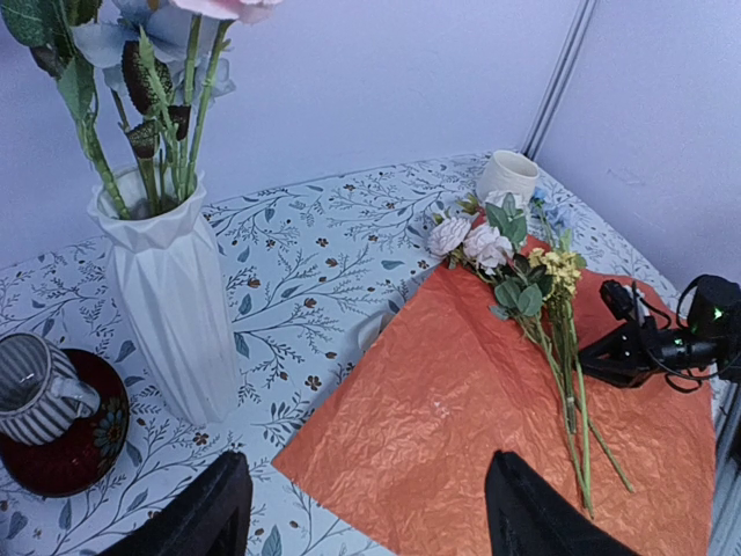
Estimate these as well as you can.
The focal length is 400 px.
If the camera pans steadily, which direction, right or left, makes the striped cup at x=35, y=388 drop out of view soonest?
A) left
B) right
B
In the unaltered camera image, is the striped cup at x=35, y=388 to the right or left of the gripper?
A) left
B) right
A
